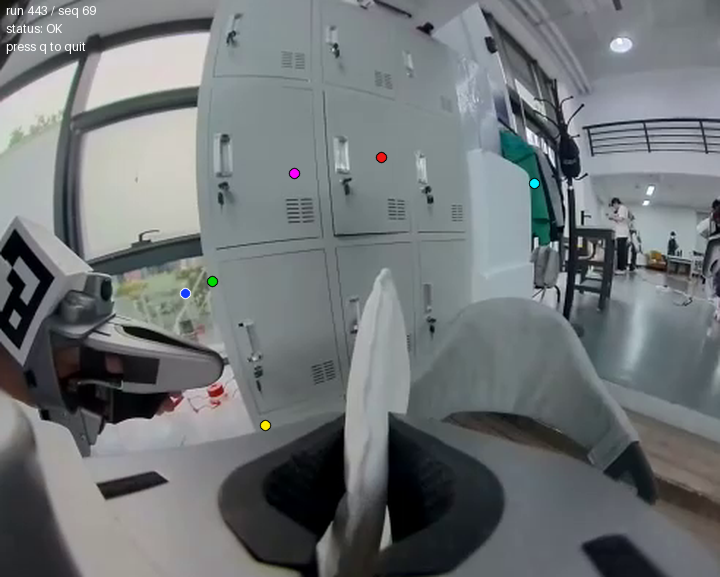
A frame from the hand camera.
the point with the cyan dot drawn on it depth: 48.1 inches
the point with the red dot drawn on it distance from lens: 24.3 inches
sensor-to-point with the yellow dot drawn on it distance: 21.9 inches
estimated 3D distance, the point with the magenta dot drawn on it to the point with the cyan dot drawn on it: 63.0 inches
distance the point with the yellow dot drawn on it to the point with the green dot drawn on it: 16.9 inches
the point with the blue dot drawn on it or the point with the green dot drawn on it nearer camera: The point with the green dot drawn on it
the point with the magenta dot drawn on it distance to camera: 20.5 inches
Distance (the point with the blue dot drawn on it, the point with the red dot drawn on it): 46.7 inches
